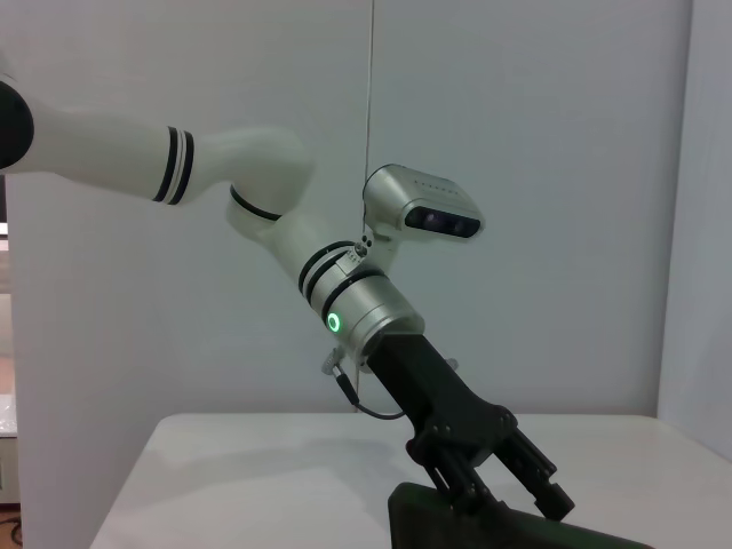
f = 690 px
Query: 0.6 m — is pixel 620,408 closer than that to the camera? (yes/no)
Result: No.
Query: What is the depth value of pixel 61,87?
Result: 73.0 cm.
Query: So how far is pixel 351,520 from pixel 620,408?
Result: 43.7 cm.
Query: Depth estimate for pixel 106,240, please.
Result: 76.5 cm.
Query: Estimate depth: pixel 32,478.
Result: 80.7 cm.
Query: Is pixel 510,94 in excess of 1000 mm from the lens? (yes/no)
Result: No.
